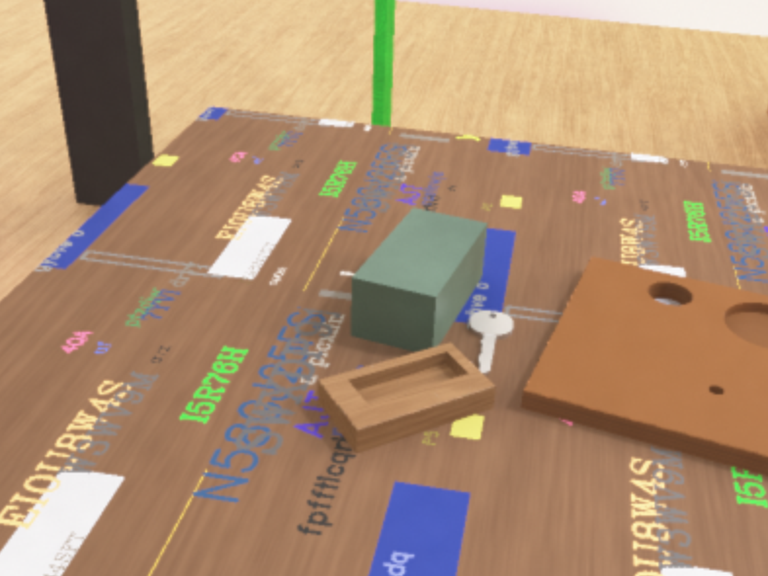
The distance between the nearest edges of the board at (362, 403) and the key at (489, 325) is 7 mm.
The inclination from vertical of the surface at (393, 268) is 90°.
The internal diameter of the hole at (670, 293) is 24 mm.
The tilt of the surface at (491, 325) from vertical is 89°.
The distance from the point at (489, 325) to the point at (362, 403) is 101 mm.
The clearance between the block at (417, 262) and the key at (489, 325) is 8 mm.
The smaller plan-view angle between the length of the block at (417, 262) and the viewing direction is 21°.
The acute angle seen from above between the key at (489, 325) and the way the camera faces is 10°.
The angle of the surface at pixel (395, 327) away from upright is 0°.
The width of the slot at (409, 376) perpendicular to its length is 19 mm.
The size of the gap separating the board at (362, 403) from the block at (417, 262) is 9 mm.
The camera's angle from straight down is 59°.
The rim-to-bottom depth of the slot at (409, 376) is 7 mm.
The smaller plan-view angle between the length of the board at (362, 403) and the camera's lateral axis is 28°.
